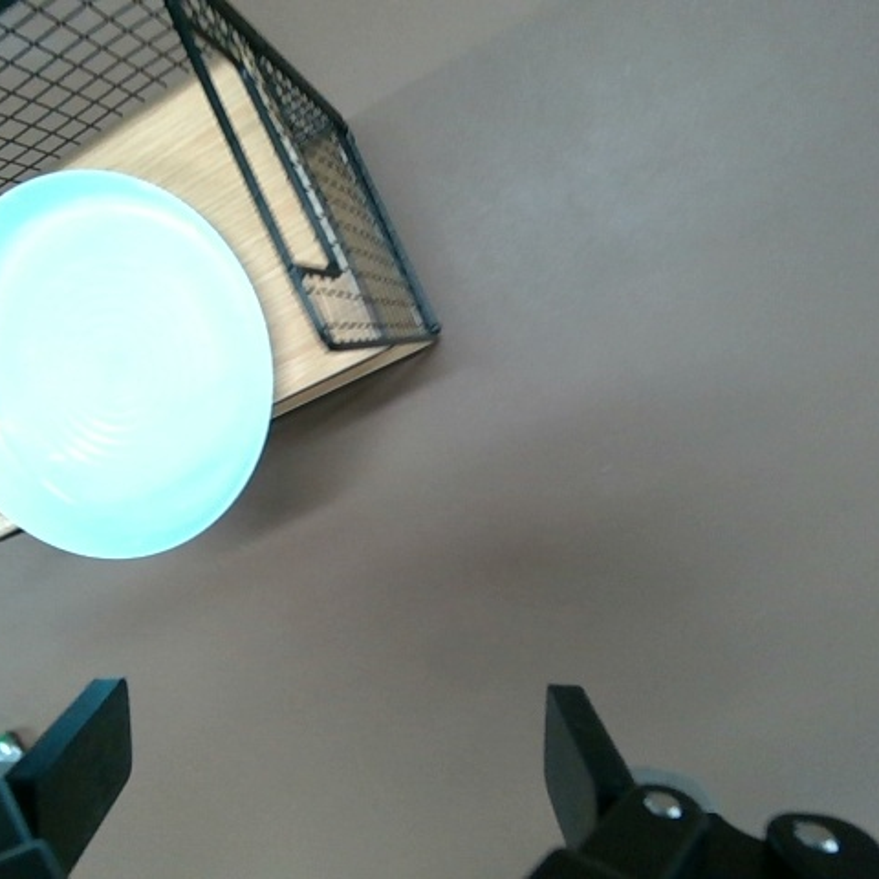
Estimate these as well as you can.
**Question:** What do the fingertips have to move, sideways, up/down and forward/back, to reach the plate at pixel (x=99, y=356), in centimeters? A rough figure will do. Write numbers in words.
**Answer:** Thirteen centimetres to the left, then eight centimetres up, then twenty centimetres forward

